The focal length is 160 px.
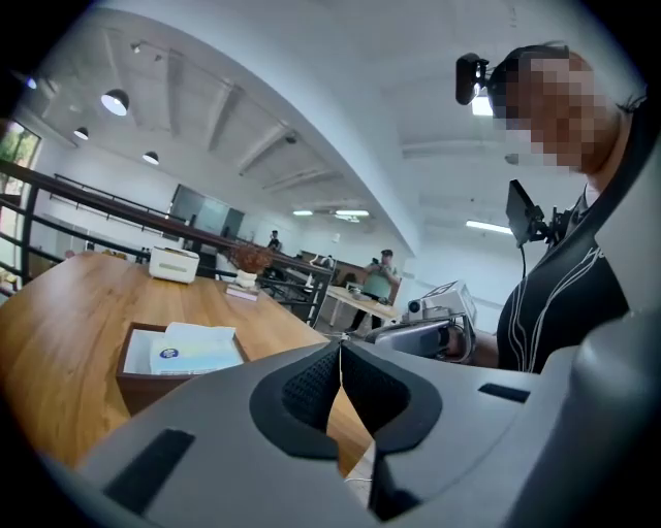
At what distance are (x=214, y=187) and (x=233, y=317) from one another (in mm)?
5878

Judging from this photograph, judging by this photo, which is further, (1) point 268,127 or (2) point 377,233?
(2) point 377,233

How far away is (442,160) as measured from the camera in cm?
217.0

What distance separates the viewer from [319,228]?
6.09 meters

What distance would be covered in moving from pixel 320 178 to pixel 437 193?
3.07m

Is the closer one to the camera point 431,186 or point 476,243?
point 431,186

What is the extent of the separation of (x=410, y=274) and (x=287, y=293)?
3.41 meters

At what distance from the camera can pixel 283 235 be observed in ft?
19.89

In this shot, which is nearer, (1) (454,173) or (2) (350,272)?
(1) (454,173)

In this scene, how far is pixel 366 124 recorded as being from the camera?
1.59m

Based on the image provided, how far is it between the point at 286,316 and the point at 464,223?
487.2cm

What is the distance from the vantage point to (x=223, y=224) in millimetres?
4669

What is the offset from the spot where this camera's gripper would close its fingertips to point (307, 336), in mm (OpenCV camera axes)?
(-120, 230, 470)

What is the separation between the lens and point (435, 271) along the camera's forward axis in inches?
156.52

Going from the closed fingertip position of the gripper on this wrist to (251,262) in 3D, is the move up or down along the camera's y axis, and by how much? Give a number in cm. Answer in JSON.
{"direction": "up", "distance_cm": 6.7}

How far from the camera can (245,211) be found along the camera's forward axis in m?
5.06

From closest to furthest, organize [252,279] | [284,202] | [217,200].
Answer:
1. [252,279]
2. [217,200]
3. [284,202]

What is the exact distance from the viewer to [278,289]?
10.625ft

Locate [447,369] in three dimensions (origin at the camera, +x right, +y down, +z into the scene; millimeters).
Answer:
(57, 53, 61)

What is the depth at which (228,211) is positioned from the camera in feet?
15.28

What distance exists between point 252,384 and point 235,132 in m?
5.04

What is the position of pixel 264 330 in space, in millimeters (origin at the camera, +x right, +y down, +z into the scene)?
(-253, 235, 508)

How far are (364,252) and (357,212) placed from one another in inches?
52.82

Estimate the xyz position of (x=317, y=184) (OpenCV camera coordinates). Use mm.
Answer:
(-547, -2457, 4395)

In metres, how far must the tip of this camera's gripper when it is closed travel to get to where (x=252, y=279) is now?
0.85

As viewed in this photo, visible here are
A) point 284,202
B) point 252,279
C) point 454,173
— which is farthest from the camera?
point 284,202

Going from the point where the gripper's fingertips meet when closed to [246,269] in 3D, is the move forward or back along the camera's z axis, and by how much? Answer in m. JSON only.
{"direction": "forward", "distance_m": 0.659}
